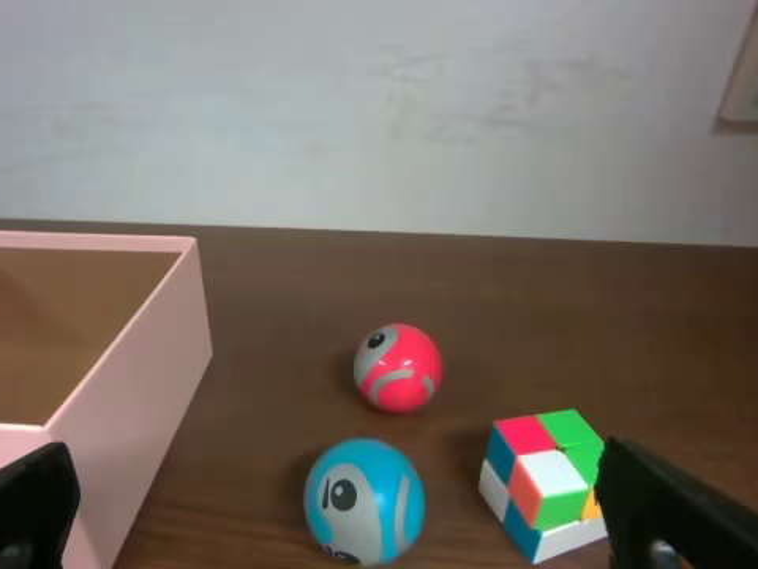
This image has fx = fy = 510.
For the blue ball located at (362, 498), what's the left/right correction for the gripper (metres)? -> 0.017 m to the right.
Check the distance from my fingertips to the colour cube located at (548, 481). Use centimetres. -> 19.2 cm.
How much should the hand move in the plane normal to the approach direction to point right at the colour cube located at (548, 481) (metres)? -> 0.106 m to the right and 0.115 m down.
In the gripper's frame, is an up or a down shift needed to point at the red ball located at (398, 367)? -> Down.
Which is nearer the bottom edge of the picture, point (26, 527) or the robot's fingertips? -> Point (26, 527).
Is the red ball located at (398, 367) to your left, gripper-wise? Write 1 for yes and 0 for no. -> 0
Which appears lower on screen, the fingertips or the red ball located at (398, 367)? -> The fingertips.
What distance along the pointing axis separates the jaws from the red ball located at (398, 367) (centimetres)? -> 20.4 cm.
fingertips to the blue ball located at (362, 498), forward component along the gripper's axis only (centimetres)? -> 9.9 cm.
